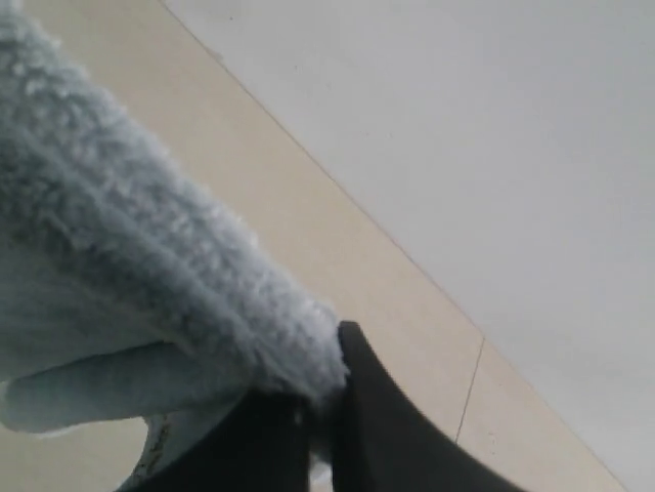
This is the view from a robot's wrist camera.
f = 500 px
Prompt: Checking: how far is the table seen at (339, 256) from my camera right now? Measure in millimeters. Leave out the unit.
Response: 687

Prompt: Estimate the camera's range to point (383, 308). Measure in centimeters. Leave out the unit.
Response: 70.2

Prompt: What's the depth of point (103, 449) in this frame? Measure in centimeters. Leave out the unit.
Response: 42.9

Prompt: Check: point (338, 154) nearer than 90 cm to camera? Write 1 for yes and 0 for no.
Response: 1

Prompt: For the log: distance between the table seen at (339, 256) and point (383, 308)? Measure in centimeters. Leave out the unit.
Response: 9.6

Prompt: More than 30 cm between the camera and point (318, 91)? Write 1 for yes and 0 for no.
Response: 1

